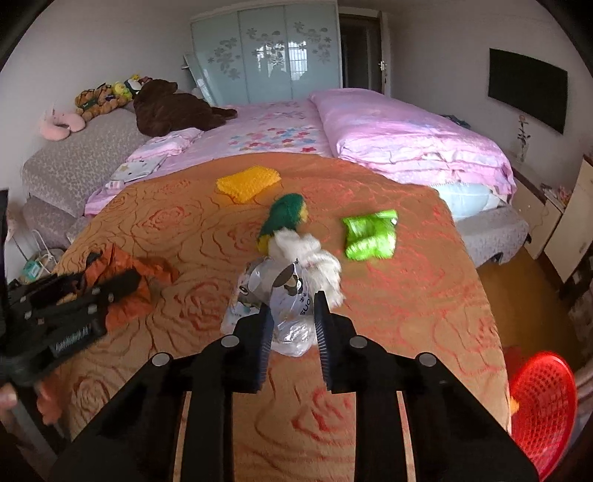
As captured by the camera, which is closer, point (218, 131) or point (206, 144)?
point (206, 144)

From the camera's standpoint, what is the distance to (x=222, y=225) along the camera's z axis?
270 mm

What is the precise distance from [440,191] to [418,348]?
0.72 metres

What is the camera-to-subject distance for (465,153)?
24.05 inches

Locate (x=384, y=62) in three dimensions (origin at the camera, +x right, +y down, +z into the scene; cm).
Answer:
(142.7, -288.7, 254.8)

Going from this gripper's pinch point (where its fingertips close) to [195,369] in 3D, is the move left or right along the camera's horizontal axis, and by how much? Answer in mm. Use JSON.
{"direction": "left", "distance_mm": 35}

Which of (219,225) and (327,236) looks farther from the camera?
(219,225)

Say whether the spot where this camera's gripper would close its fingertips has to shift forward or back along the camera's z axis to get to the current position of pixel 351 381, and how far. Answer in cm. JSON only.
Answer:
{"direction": "back", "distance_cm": 6.5}

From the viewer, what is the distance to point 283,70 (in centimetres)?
275.0

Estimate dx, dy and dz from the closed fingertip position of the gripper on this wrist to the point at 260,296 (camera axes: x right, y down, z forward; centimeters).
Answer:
(-2.2, -0.4, 1.0)

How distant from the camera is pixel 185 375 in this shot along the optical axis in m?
0.07

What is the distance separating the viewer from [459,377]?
120mm

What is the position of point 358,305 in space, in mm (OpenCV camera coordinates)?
(54, 51, 182)

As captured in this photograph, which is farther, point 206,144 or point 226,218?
point 206,144

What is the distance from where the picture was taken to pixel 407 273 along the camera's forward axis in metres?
0.20

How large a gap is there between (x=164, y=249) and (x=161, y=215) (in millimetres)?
85

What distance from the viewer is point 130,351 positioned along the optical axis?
14.9 cm

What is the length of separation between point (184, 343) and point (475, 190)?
998mm

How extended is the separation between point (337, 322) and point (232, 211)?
23.2 cm

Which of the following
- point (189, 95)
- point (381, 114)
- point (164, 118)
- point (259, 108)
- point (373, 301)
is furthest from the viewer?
point (259, 108)

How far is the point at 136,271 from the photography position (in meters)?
0.16

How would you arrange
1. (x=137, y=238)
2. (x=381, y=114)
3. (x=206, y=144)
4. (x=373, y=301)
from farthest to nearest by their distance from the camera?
(x=206, y=144) → (x=381, y=114) → (x=137, y=238) → (x=373, y=301)

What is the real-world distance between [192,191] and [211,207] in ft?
0.24

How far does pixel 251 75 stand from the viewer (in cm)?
277.6

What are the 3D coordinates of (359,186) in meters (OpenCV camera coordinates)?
(0.096, -0.086, 0.323)

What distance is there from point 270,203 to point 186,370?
252mm

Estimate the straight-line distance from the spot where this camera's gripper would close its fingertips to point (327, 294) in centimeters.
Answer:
3.7
